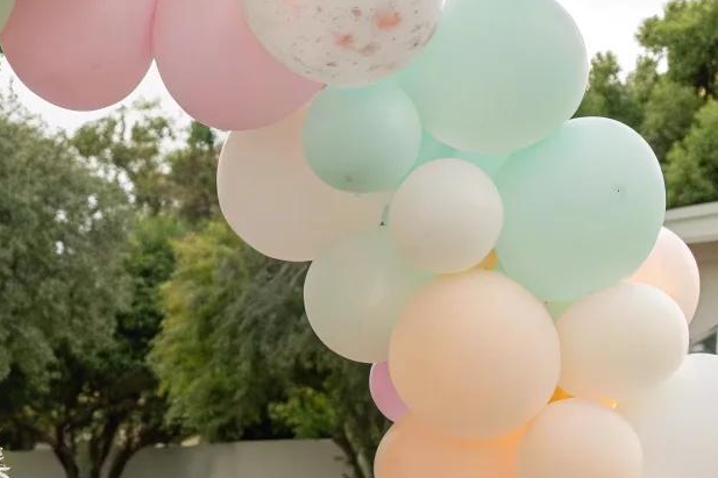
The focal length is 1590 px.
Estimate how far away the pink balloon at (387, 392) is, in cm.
440.2
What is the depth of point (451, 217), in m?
3.750
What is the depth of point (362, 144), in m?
3.791
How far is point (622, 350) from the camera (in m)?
3.859
